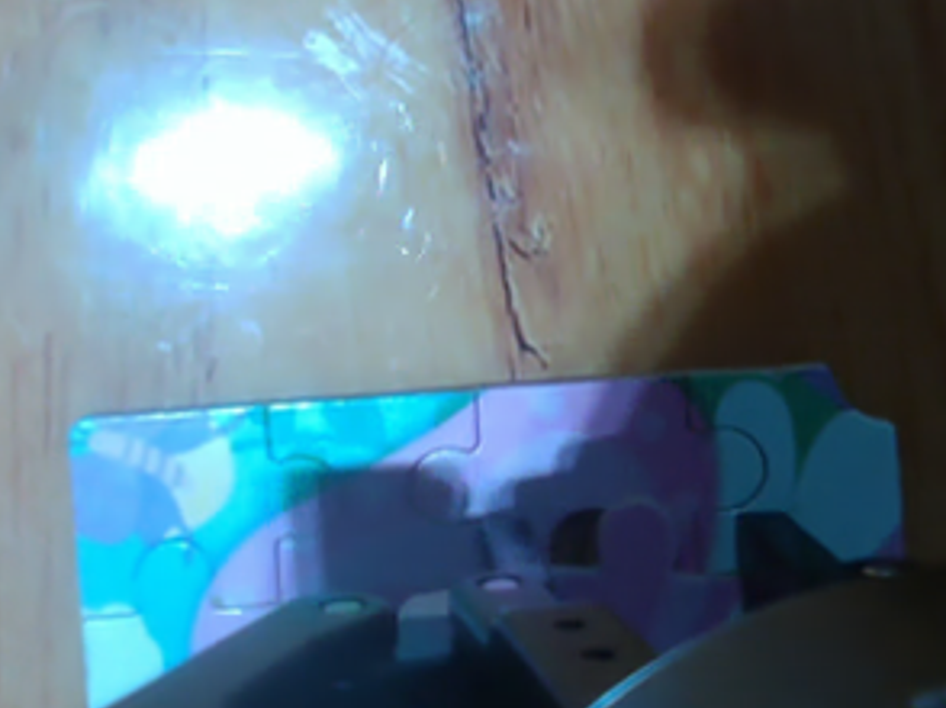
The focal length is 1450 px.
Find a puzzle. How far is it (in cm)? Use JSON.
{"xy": [580, 484], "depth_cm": 21.4}
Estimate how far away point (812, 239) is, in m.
0.213
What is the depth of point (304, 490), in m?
0.216
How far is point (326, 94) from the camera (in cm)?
21.4
